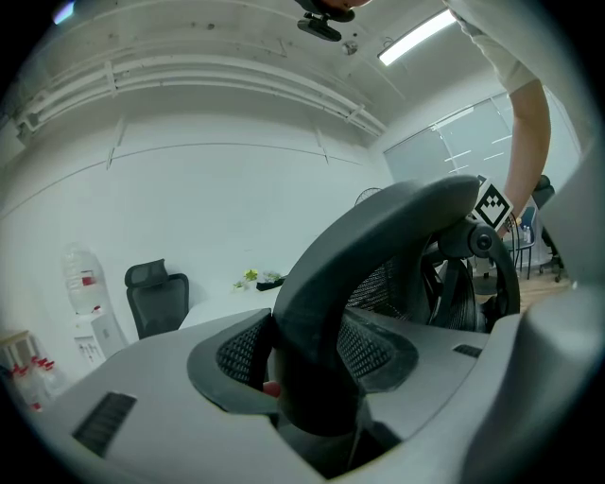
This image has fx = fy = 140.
Depth of the spot at pixel 361,137 from the viewer (feet)? -> 9.4 ft
Need depth of the spot at pixel 195,141 from the camera. [feet] -> 3.6 ft
How far are the spot at pixel 195,141 and the spot at pixel 361,137 from each other (feet)? -> 11.1 ft
Can you see whether the spot at pixel 246,198 or the spot at pixel 280,179 is farther from the camera? -> the spot at pixel 280,179
What's the z-distance of the spot at pixel 376,130 from the camera (feet)? -> 7.8 ft
Tell me if the spot at pixel 231,166 is farther away than the spot at pixel 411,177. Return a boolean. -> false
What distance separates the spot at pixel 231,166 from the spot at pixel 280,179 (feet)? -> 1.8 ft
